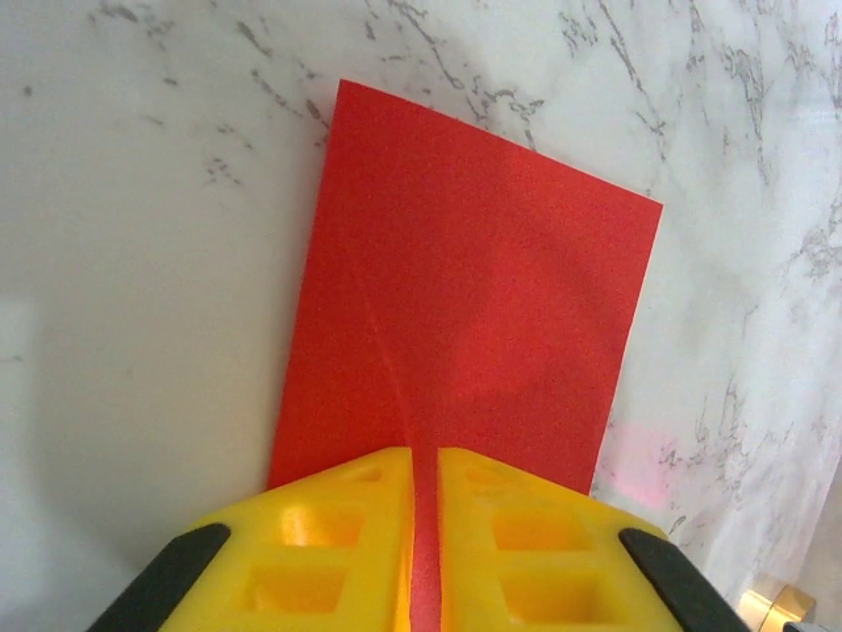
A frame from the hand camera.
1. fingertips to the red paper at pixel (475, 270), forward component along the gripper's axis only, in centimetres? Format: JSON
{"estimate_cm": 1.7}
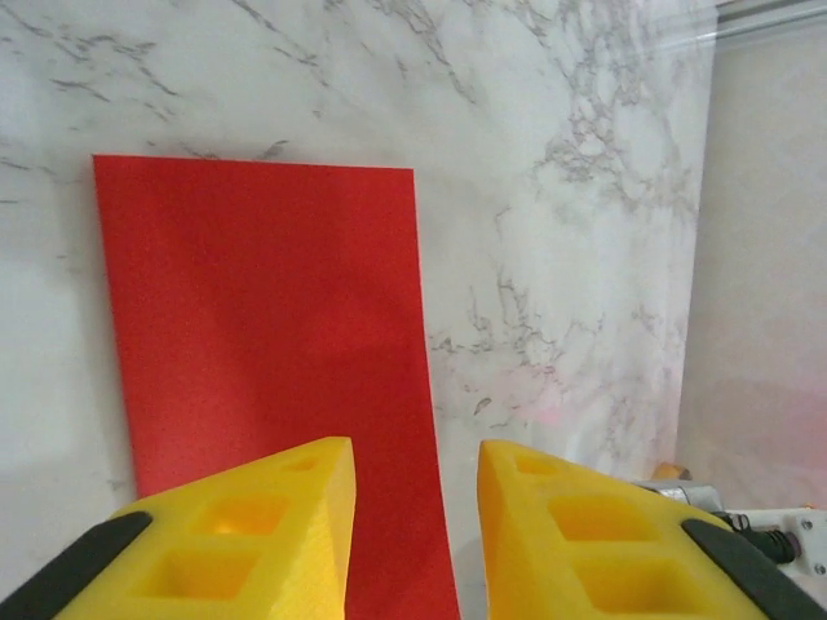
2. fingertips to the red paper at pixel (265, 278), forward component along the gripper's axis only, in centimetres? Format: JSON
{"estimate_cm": 5.9}
